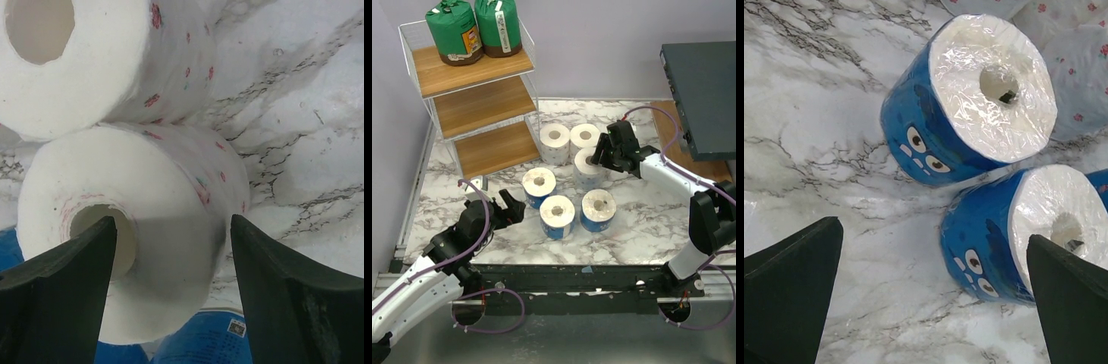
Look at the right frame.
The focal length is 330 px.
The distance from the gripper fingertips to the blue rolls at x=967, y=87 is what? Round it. 0.12 m
